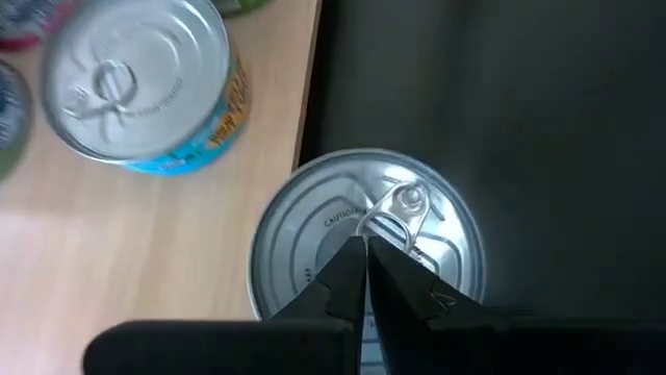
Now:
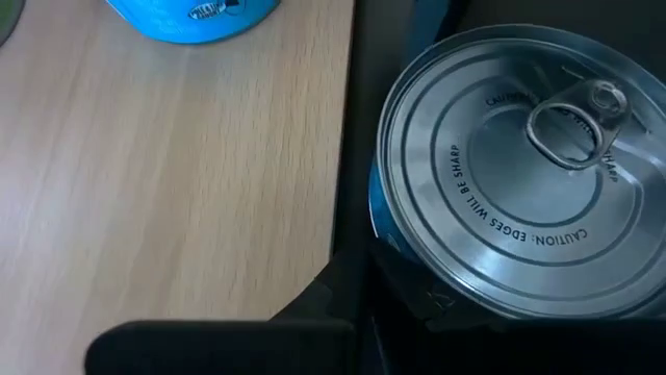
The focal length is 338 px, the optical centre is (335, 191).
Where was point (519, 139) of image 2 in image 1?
hidden
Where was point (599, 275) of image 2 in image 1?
out of view
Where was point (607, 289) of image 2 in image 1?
out of view
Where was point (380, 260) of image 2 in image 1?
on the gripper
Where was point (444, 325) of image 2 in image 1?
on the gripper
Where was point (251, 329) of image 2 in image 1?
on the gripper
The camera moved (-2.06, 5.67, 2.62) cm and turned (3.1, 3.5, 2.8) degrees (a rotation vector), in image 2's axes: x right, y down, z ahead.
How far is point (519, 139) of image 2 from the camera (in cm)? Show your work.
Match in image 1: hidden, so can't triangulate
Depth by eye ~ 9.7 cm
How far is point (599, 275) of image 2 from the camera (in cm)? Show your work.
Match in image 1: out of view, so can't triangulate
Depth by eye ~ 8.7 cm
